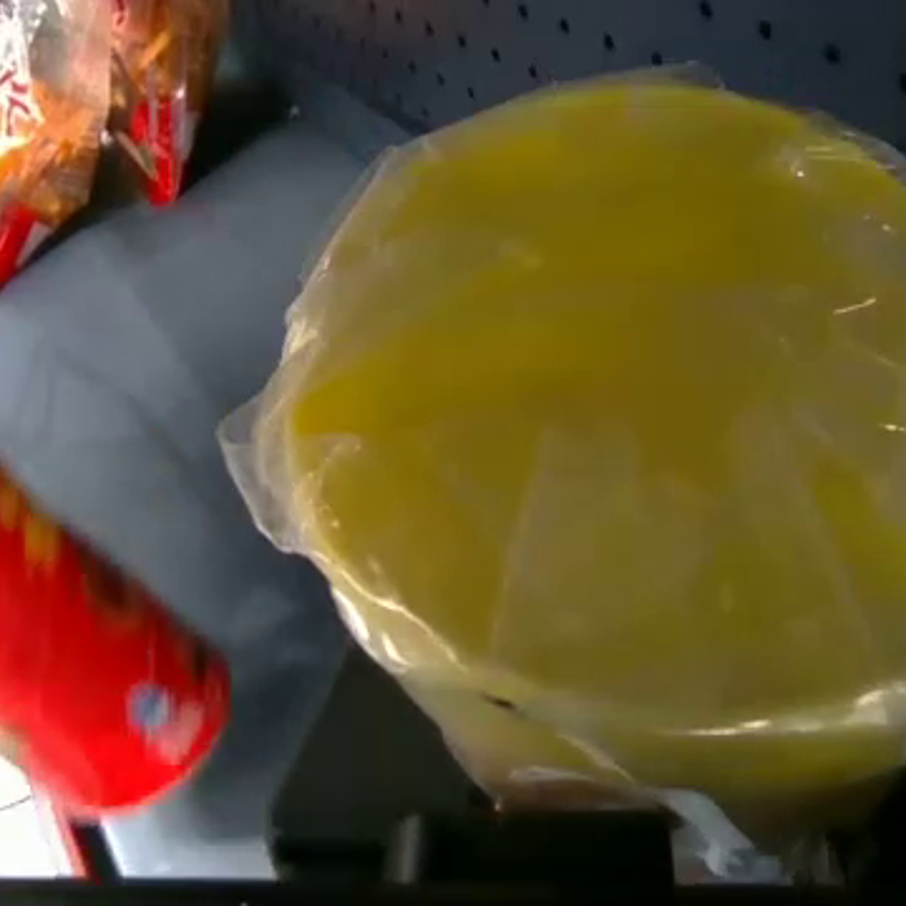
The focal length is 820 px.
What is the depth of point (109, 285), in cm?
50.3
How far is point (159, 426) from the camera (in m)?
0.421
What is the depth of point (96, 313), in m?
0.487
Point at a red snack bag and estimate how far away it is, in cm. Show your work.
Pixel: (164, 84)
Edge pixels: (112, 99), (205, 103)
Apparent size = √((205 - 112)² + (103 - 99)²) = 93 px
Actual size ≈ 5.8 cm
Distance = focal length × actual size / apparent size = 820 × 5.8 / 93 = 51.1 cm
